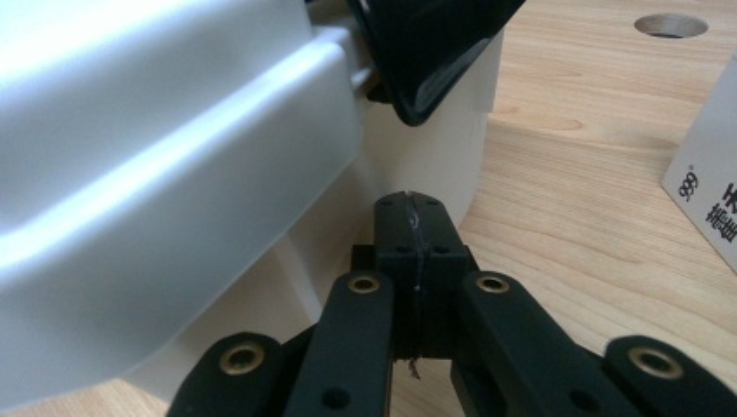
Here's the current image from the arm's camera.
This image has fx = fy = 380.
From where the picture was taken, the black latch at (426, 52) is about 7.6 centimetres away.
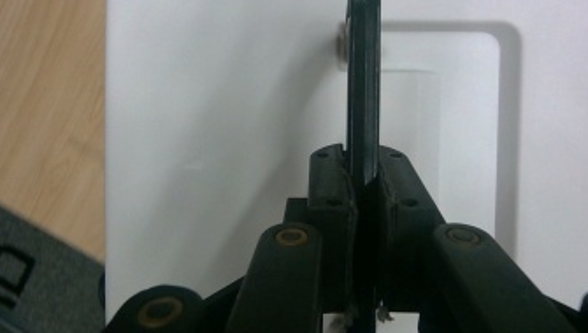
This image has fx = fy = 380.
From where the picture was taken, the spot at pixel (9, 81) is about 35.9 centimetres away.
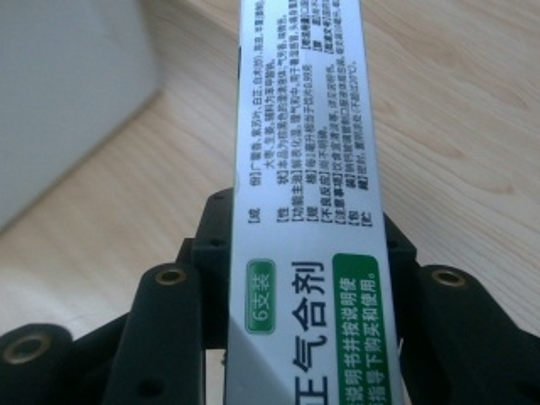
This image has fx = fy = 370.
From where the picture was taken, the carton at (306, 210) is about 7.5 centimetres away.
